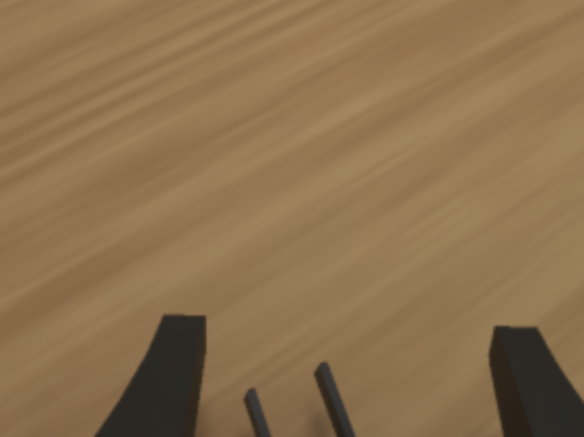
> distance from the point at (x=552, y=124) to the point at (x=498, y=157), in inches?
0.7 in
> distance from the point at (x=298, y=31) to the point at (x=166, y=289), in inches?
2.6 in
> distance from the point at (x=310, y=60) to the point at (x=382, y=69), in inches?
0.6 in
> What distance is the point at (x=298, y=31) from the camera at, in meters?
0.179 m
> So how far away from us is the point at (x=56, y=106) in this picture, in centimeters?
16.4 cm
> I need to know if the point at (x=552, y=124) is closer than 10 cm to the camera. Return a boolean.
false
